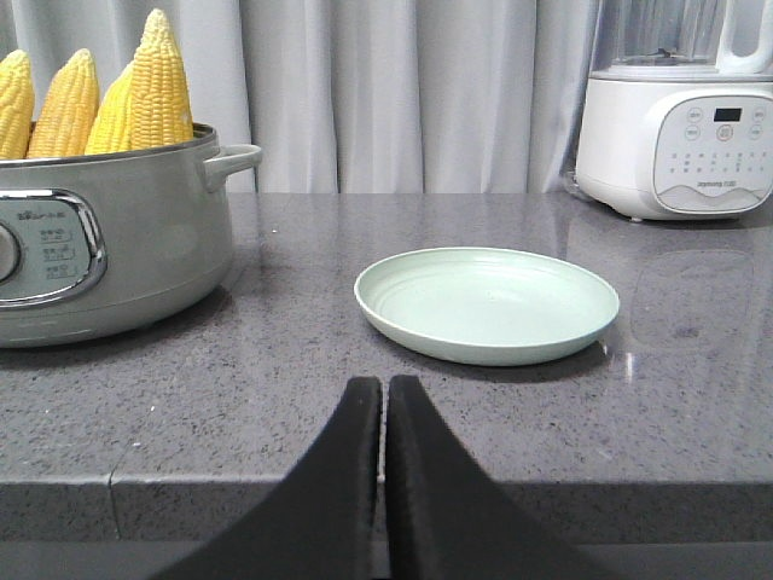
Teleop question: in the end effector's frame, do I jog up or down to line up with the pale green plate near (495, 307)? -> down
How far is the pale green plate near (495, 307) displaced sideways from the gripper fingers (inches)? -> 3.6 right
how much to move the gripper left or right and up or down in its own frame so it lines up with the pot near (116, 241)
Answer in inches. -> 6.8 left, 2.0 down
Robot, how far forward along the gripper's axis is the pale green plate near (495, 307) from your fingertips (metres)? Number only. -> 0.334
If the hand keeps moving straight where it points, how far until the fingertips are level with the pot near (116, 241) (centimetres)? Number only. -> 27.4
